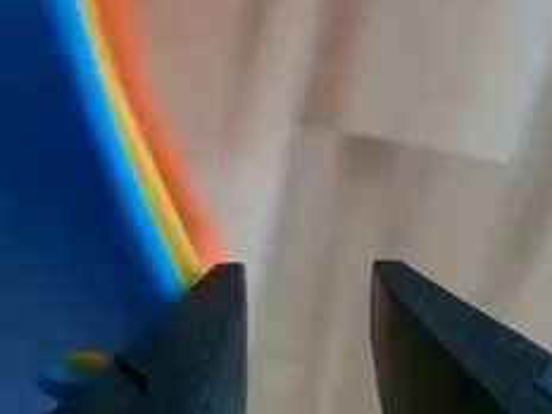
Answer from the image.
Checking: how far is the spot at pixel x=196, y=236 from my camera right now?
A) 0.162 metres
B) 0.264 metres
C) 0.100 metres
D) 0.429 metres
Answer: A
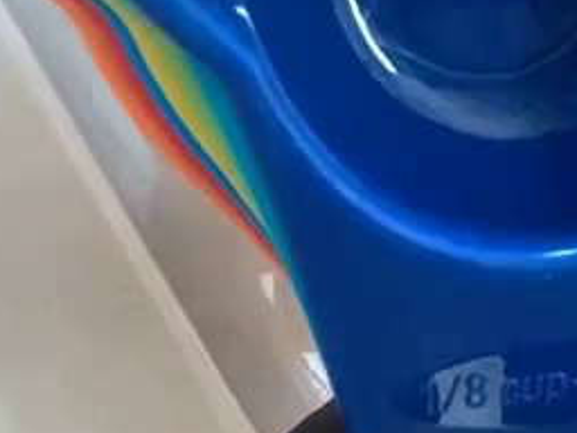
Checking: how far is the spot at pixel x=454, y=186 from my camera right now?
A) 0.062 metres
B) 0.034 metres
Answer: A
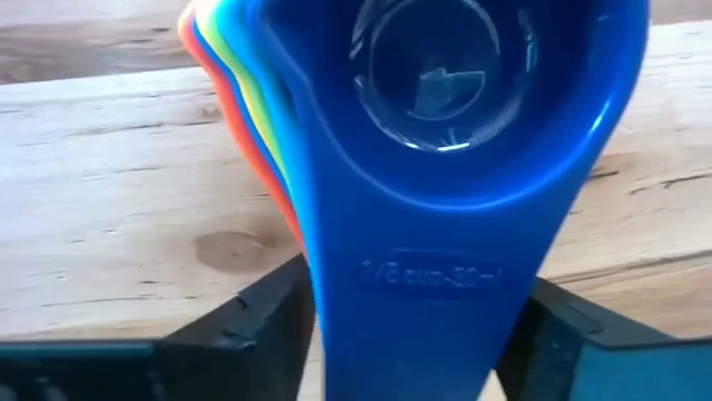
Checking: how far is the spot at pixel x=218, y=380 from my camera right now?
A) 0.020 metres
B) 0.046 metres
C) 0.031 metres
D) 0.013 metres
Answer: B
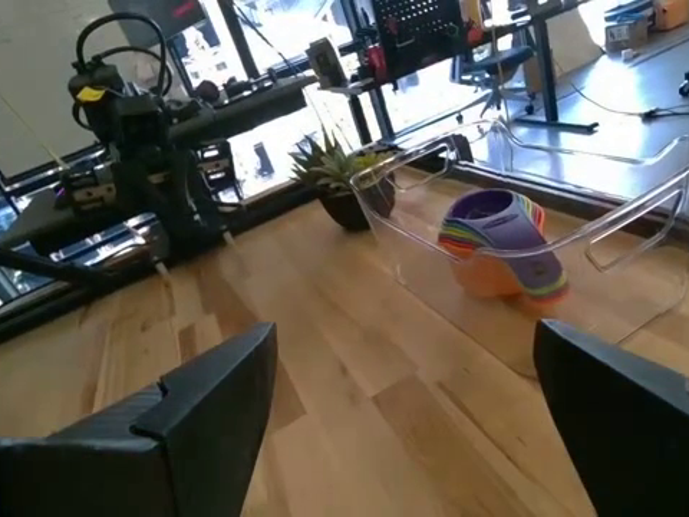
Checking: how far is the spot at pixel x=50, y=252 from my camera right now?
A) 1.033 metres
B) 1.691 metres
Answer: A
